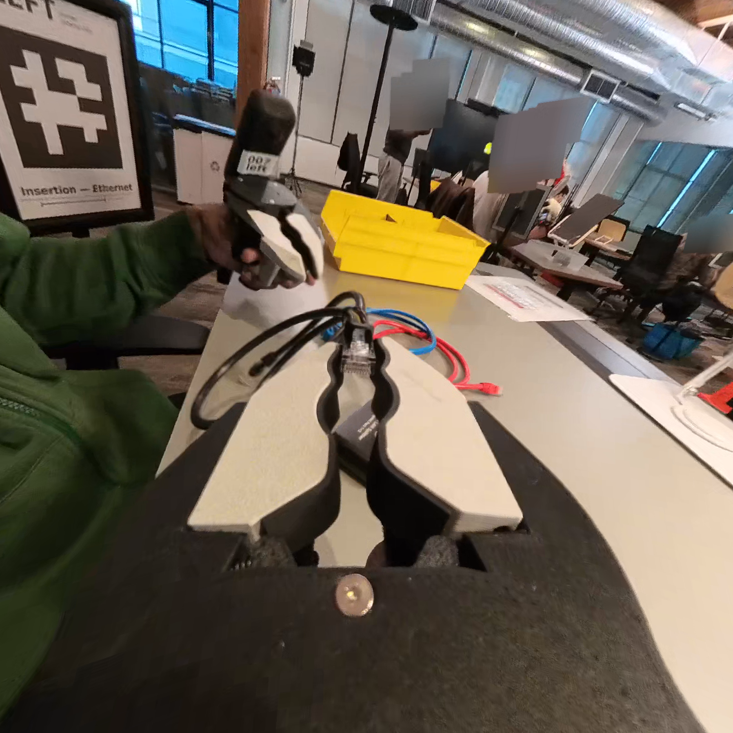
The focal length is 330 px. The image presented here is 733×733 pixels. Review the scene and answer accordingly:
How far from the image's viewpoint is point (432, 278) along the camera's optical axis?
0.657 metres

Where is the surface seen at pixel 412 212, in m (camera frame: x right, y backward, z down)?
(0.106, -0.762, -0.355)

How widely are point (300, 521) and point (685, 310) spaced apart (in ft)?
15.570

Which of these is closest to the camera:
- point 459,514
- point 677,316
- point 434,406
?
point 459,514

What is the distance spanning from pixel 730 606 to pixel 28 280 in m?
0.693

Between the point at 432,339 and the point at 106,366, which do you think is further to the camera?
the point at 106,366

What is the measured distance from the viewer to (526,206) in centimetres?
205.6

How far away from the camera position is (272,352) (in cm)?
32.1

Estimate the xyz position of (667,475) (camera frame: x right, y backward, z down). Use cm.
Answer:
(32.4, -36.0, 11.8)

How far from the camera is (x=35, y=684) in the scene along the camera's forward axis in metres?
0.044

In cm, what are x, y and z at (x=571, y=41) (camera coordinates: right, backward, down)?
(269.0, -440.0, -428.0)

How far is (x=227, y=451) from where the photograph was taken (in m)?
0.078

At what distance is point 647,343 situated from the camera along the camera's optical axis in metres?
3.466

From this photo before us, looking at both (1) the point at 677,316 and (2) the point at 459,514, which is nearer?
(2) the point at 459,514

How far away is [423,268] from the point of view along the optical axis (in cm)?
63.7

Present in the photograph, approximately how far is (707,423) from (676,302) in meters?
4.067

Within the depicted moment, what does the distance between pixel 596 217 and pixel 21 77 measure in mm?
3249

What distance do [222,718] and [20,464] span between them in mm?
302

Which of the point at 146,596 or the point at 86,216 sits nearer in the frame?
the point at 146,596

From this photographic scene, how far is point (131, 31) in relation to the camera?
507 mm

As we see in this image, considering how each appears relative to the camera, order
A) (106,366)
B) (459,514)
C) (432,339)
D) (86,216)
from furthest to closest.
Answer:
(86,216) > (106,366) > (432,339) > (459,514)

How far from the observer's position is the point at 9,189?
447 mm

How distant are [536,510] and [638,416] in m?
0.511
